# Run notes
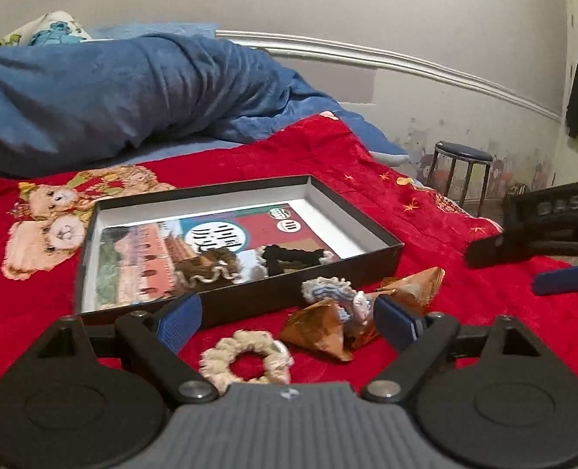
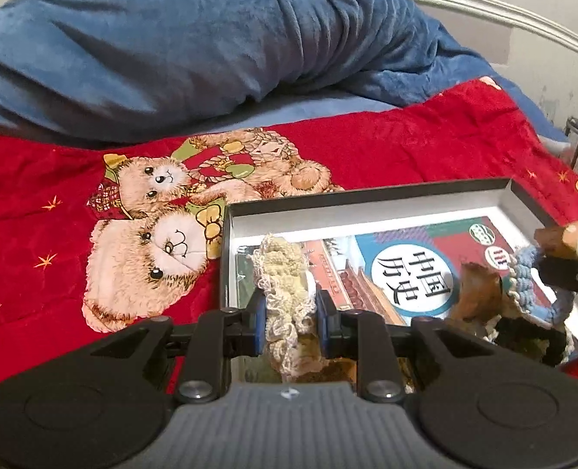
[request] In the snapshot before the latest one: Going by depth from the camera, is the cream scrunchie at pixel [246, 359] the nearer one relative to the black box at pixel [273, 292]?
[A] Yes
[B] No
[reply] A
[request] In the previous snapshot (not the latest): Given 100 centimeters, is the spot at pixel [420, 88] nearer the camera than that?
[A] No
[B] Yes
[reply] A
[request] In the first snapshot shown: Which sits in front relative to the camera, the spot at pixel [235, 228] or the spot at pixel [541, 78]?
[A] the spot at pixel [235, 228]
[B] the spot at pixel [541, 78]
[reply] A
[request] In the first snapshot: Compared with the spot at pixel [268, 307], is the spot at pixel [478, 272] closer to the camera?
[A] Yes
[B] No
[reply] B
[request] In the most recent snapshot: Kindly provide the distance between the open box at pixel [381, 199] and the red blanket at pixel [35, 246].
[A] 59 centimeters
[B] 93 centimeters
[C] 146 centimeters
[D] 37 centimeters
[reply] D
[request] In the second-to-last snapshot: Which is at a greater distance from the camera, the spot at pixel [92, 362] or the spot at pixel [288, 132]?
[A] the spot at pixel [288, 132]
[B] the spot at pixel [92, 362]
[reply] A
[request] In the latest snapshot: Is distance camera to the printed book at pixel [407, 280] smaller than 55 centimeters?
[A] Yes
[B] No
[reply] A
